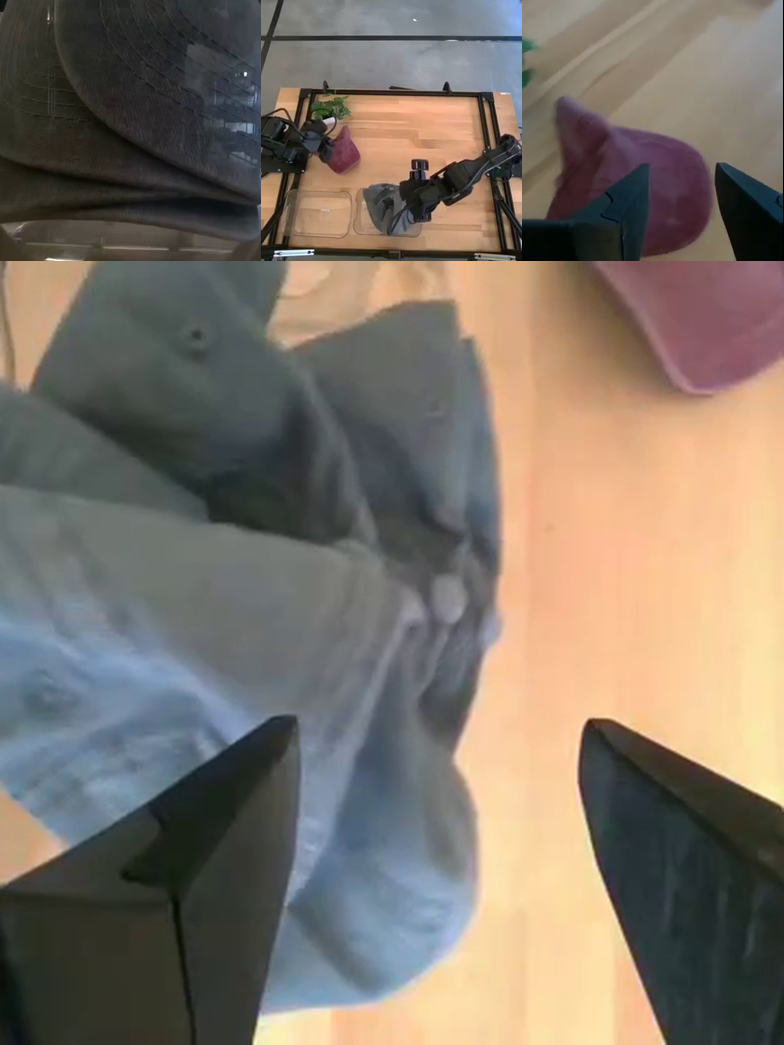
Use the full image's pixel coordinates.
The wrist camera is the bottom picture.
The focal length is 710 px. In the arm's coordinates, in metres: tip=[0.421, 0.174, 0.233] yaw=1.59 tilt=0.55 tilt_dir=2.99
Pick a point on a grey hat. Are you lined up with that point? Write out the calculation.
Grey hat: at (157, 588)
Where the gripper would land: (390, 778)
Gap right in the image ≈ -0.052 m
Gap up in the image ≈ 0.037 m
Image right, in the arm's axes = (cos(yaw), sin(yaw)) = (cos(1.59), sin(1.59)) = (-0.019, 1.000)
Image up, in the arm's axes = (-sin(yaw), cos(yaw)) = (-1.000, -0.019)
Move = gap right * image right + gap up * image up = -0.052 * (-0.019, 1.000) + 0.037 * (-1.000, -0.019) = (-0.036, -0.053) m
New position = tip + move = (0.421, 0.174) + (-0.036, -0.053) = (0.385, 0.121) m
Distance to move = sqrt((-0.036)^2 + (-0.053)^2) = 0.064 m
Lined up (within 0.02 m)? 0.064 >= 0.02, so no
